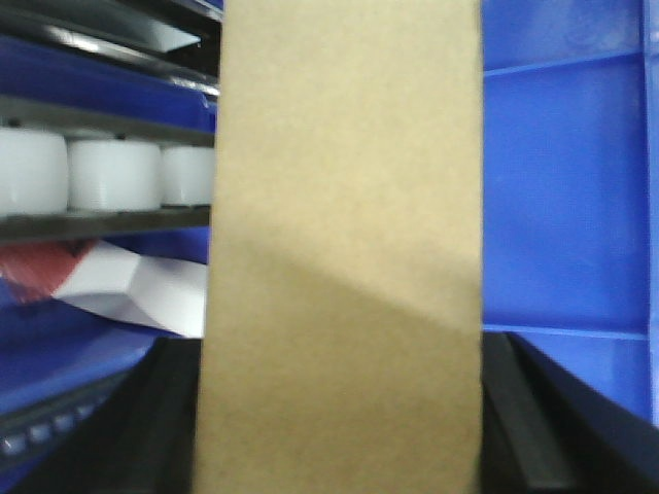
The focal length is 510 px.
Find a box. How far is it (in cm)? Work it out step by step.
Position in the image: (346, 225)
Edge pixels: (211, 246), (481, 247)
Size in pixels = sqrt((481 - 211)^2 + (247 - 246)^2) = 270 px
Physical size ≈ 4.5 cm
Depth = focal length * physical size / size in pixels = 510 * 4.5 / 270 = 8.5 cm
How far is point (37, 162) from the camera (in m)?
0.152
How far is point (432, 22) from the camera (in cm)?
8.8
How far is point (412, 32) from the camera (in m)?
0.088
